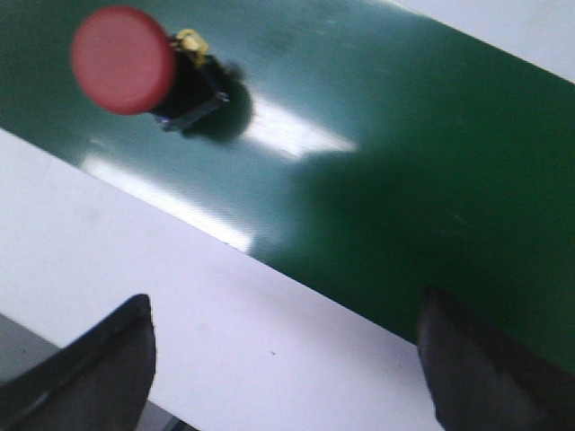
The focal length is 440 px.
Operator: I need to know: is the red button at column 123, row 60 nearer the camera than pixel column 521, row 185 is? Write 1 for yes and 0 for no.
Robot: 1
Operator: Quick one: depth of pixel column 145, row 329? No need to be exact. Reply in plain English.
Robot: The distance from the camera to pixel column 145, row 329 is 107 millimeters.
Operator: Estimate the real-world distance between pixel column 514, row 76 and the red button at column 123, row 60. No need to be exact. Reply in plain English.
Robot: Straight-line distance, pixel column 514, row 76 to the red button at column 123, row 60: 174 millimeters.
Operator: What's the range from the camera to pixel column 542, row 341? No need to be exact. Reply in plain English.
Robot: Pixel column 542, row 341 sits 221 millimeters from the camera.
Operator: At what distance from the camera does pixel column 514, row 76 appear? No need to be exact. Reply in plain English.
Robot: Looking through the camera, pixel column 514, row 76 is about 210 millimeters away.
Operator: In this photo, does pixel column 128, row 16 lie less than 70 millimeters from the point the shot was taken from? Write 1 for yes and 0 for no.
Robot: 0
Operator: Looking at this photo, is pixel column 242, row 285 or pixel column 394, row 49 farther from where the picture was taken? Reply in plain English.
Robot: Comparing pixel column 394, row 49 and pixel column 242, row 285, the more distant object is pixel column 242, row 285.
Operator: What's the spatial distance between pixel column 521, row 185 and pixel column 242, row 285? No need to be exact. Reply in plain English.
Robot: The actual distance between pixel column 521, row 185 and pixel column 242, row 285 is close to 184 millimeters.
